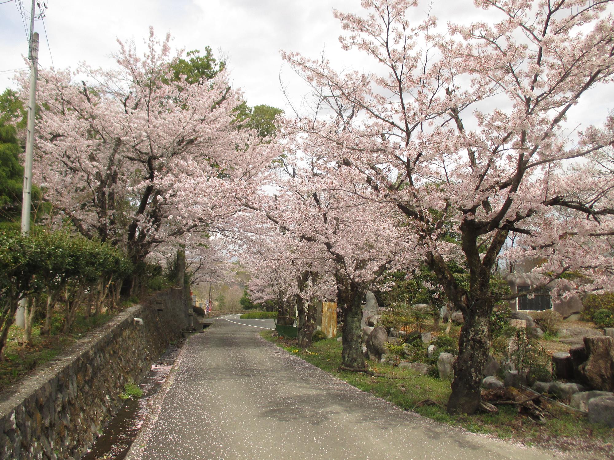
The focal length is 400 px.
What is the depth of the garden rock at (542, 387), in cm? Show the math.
Endpoints: (531, 386), (549, 388)
Physical size ≈ 29.8 cm
Apparent size = √((549 - 531)² + (388 - 386)²) = 18 px
Distance = focal length · physical size / apparent size = 400 · 29.8 / 18 = 662.2 cm
